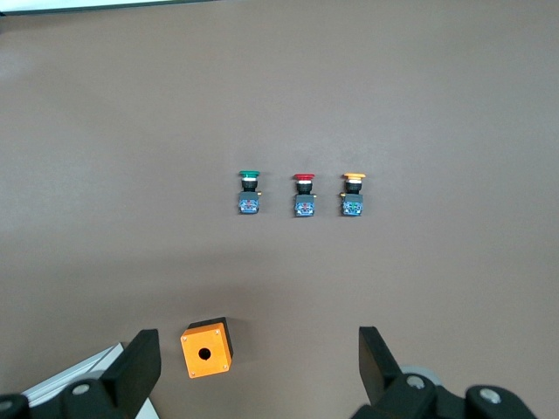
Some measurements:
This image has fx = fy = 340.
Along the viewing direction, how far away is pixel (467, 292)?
64.7 cm.

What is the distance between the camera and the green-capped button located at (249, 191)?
61.9 cm.

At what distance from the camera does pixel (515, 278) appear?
64.6 cm.

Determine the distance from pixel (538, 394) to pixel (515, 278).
23.4 cm.

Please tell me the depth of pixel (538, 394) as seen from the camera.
65.5 cm.

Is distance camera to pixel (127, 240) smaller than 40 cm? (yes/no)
No.

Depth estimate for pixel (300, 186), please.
61.5 cm.

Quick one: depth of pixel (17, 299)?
64.8 cm.

